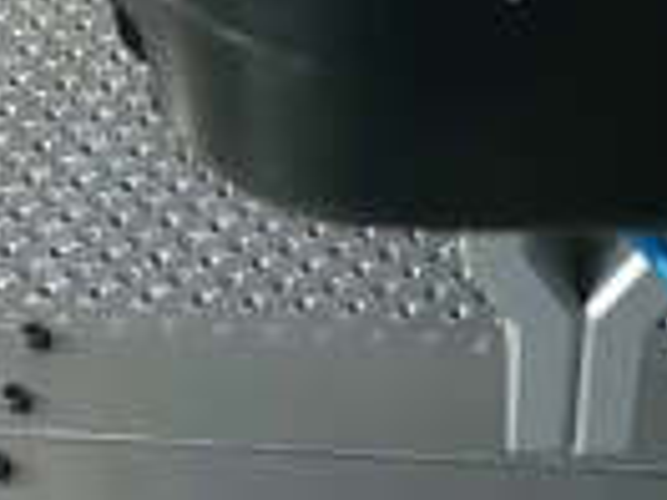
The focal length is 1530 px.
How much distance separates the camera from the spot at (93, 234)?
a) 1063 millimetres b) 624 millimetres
b
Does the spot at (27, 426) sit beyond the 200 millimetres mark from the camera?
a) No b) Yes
b
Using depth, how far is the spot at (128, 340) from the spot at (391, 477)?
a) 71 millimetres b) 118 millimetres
b
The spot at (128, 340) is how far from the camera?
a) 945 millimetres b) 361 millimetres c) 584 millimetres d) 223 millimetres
c
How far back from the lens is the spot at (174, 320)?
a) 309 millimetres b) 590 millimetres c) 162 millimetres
b
